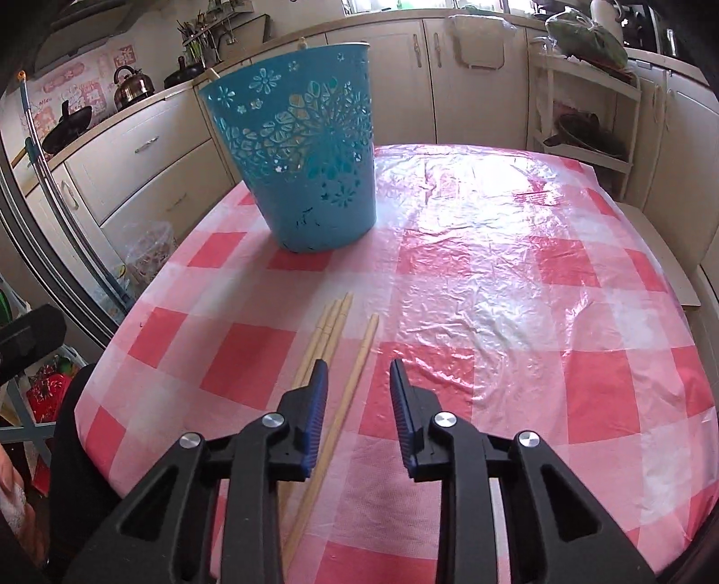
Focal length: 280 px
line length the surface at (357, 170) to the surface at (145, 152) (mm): 1253
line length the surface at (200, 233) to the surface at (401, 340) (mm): 278
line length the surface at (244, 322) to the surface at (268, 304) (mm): 23
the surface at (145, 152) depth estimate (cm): 80.5
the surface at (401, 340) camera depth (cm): 16.1
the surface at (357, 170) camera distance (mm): 189
